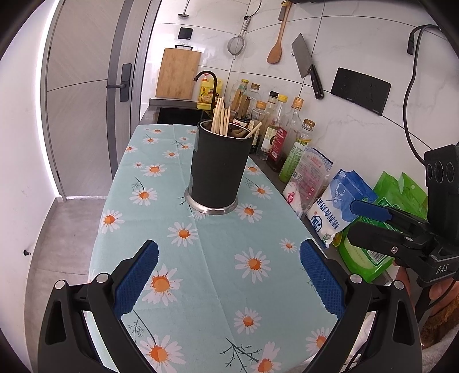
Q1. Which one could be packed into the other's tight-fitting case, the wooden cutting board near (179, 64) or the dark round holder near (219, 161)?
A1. the dark round holder

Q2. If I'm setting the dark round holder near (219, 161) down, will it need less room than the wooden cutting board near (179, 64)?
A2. yes

